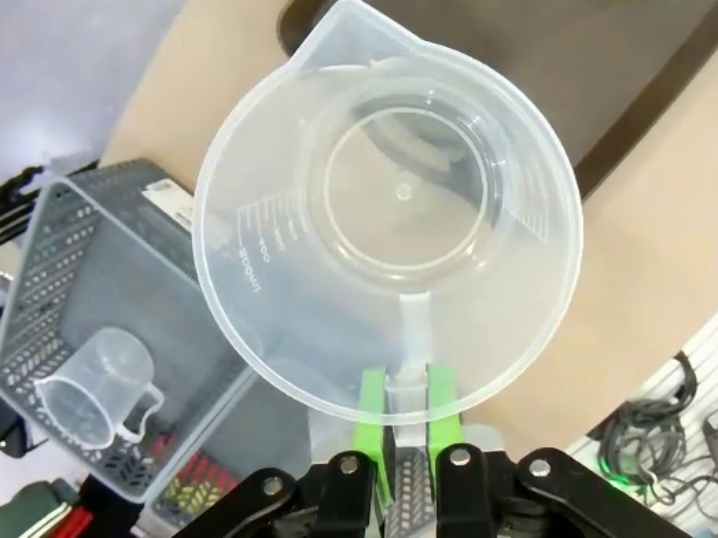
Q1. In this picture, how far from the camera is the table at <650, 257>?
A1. The range from the camera to the table at <650, 257> is 0.424 m.

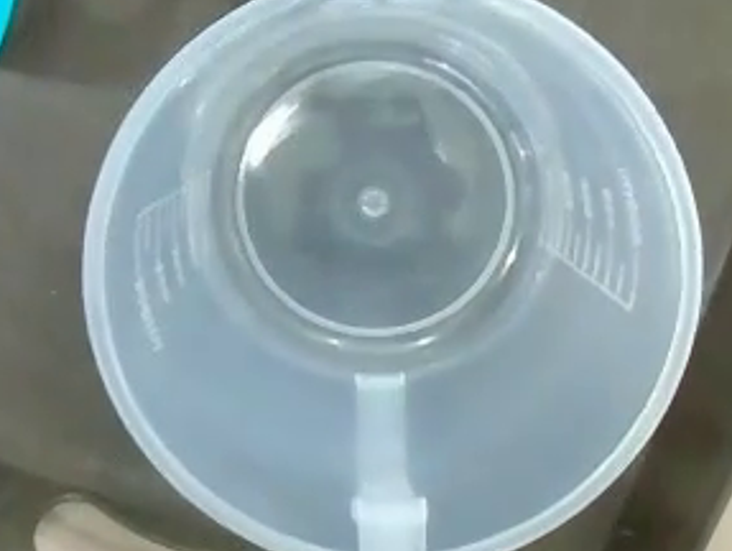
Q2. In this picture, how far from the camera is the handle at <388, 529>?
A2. The range from the camera to the handle at <388, 529> is 0.158 m.

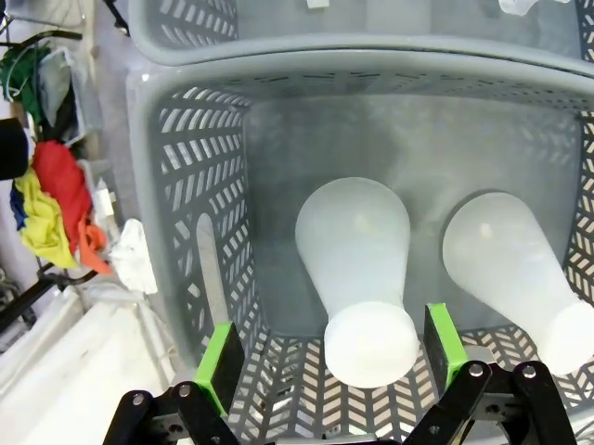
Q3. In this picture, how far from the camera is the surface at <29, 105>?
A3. The range from the camera to the surface at <29, 105> is 0.964 m.

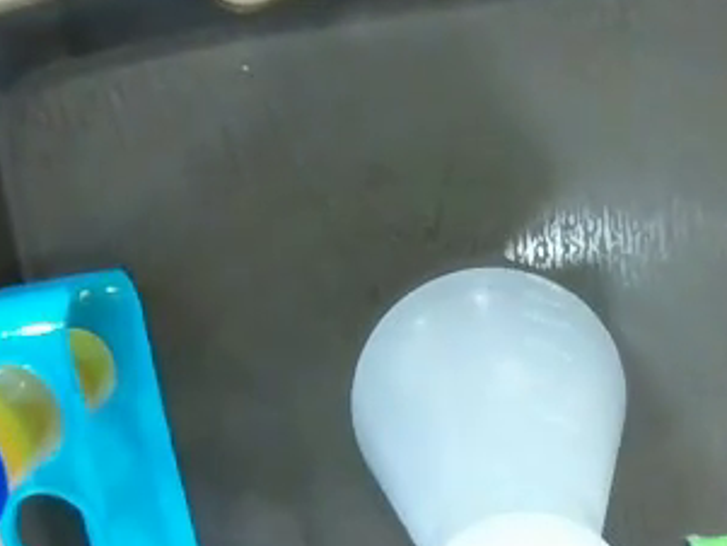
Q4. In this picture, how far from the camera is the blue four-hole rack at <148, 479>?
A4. The range from the camera to the blue four-hole rack at <148, 479> is 0.262 m.

